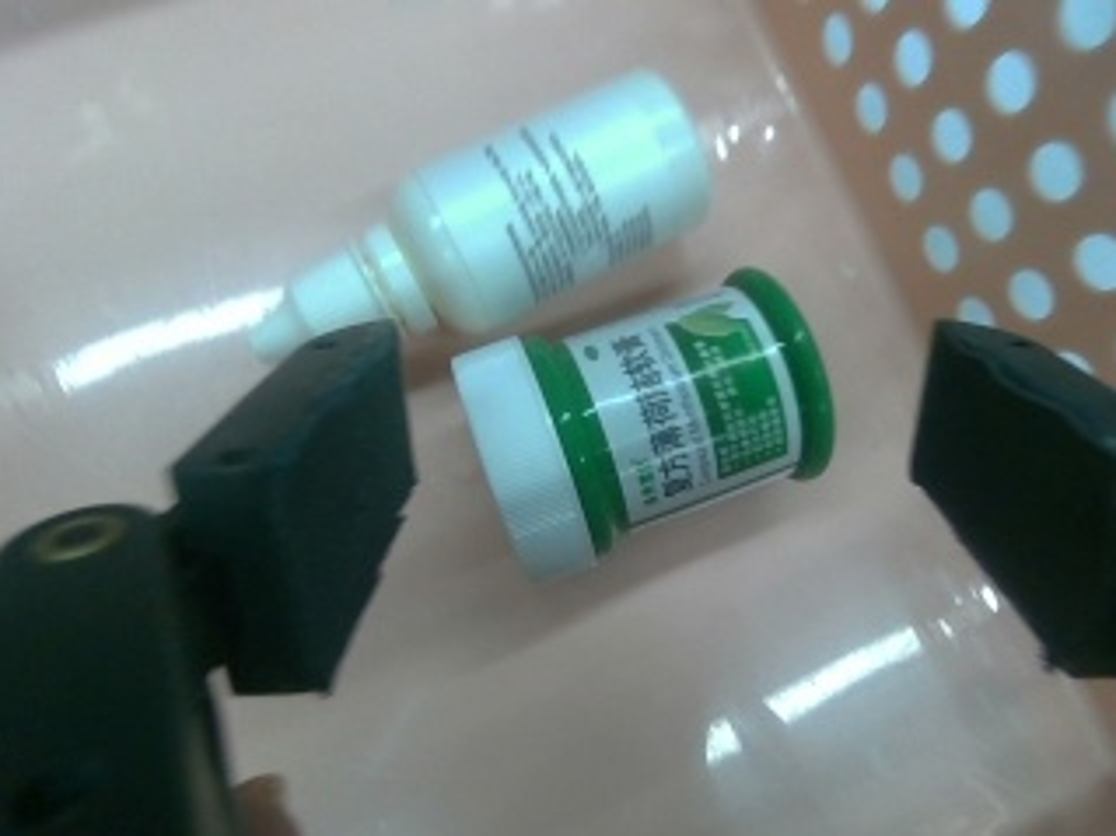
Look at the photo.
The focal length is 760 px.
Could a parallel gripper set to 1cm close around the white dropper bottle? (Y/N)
N
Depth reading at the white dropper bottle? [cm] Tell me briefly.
Looks like 12.6cm.
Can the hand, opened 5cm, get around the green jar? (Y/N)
Y
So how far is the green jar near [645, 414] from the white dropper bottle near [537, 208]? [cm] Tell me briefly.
~3.9cm
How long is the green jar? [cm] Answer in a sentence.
That's around 5.5cm.
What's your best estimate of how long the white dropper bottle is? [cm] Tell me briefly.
Roughly 8.5cm at its longest.
